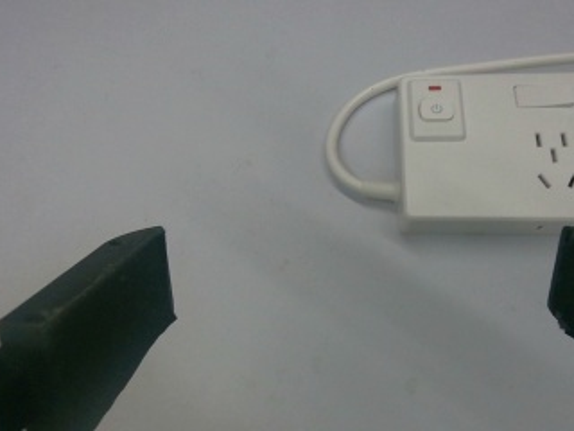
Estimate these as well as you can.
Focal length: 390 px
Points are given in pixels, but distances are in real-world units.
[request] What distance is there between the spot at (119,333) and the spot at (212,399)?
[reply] ~14.8 cm
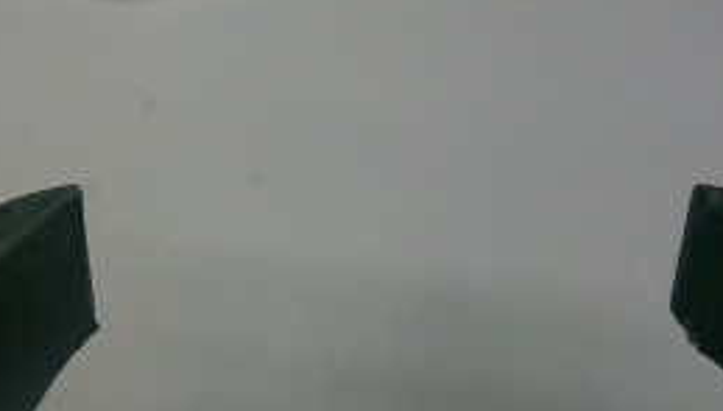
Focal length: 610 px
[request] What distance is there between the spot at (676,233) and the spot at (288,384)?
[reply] ~12.3 cm
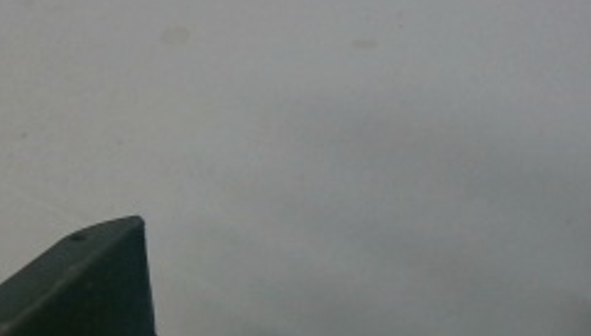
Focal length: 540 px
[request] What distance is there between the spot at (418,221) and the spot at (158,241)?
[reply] ~6.4 cm
